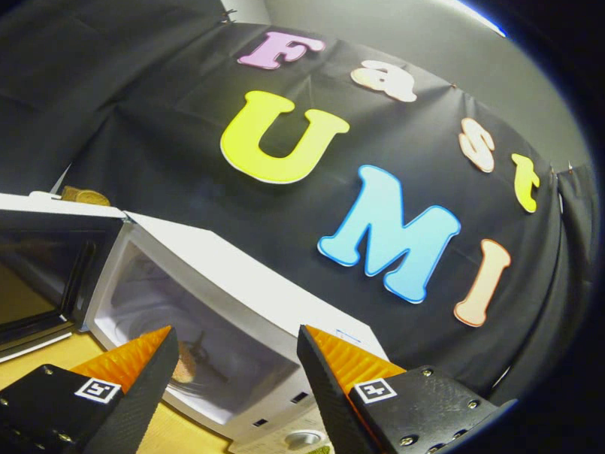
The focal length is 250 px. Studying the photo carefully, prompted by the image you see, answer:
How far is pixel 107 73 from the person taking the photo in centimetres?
54.0

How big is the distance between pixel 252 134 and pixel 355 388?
0.699 m

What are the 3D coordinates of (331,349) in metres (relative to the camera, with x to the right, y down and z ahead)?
(0.020, 0.074, 0.115)

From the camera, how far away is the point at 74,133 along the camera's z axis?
0.509 m

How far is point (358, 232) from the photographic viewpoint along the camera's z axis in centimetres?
60.2

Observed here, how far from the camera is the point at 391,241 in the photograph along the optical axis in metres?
0.596

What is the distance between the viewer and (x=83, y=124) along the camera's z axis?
52.1cm

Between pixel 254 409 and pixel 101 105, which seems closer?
pixel 254 409

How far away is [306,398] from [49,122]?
1.232 m

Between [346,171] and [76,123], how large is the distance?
0.964 m

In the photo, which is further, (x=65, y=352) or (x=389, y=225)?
(x=389, y=225)

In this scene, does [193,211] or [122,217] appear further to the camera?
[193,211]

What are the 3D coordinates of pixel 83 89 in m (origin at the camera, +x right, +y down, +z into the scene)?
(-0.823, -0.673, 0.512)

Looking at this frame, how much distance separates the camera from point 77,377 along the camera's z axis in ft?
0.140

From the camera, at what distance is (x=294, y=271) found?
58.9cm

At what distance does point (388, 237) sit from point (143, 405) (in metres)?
0.614

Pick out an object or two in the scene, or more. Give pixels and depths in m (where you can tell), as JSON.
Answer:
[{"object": "control knob", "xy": [303, 439]}, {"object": "food", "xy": [186, 365]}, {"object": "microwave", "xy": [237, 294], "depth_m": 0.210}]

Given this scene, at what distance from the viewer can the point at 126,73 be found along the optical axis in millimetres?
571
